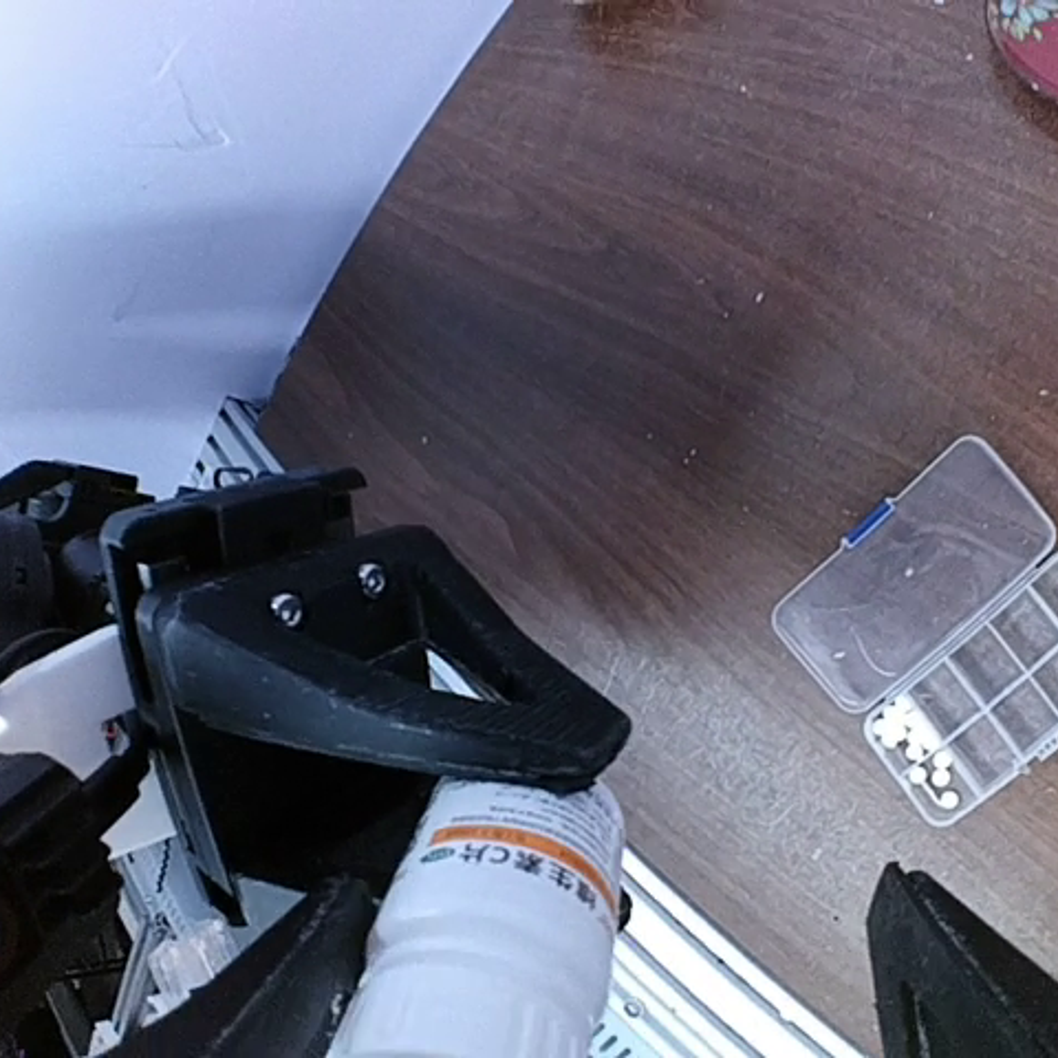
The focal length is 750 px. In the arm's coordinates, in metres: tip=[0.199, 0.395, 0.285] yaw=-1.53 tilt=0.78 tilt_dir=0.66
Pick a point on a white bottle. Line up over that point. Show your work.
White bottle: at (492, 942)
Spot straight below the gripper: (624, 923)
Gap right in the image: about -0.005 m
Gap up in the image: about 0.003 m
Image right, in the arm's axes = (cos(yaw), sin(yaw)) = (cos(-1.53), sin(-1.53)) = (0.041, -0.999)
Image up, in the arm's axes = (-sin(yaw), cos(yaw)) = (0.999, 0.041)
Move = gap right * image right + gap up * image up = -0.005 * (0.041, -0.999) + 0.003 * (0.999, 0.041) = (0.003, 0.005) m
Goal = tip + move = (0.199, 0.395) + (0.003, 0.005) = (0.202, 0.400) m
Distance to move = sqrt(0.003^2 + 0.005^2) = 0.006 m
Already lined up (within 0.02 m)? 0.006 < 0.02, so yes
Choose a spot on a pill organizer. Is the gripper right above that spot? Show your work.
Pill organizer: at (977, 644)
Spot straight below the gripper: (624, 923)
Gap right in the image: about 0.033 m
Gap up in the image: about 0.039 m
Image right, in the arm's axes = (cos(yaw), sin(yaw)) = (cos(-1.53), sin(-1.53)) = (0.041, -0.999)
Image up, in the arm's axes = (-sin(yaw), cos(yaw)) = (0.999, 0.041)
Move = gap right * image right + gap up * image up = 0.033 * (0.041, -0.999) + 0.039 * (0.999, 0.041) = (0.040, -0.031) m
Goal = tip + move = (0.199, 0.395) + (0.040, -0.031) = (0.239, 0.364) m
Distance to move = sqrt(0.040^2 + (-0.031)^2) = 0.051 m
Lined up (within 0.02 m)? 0.051 >= 0.02, so no
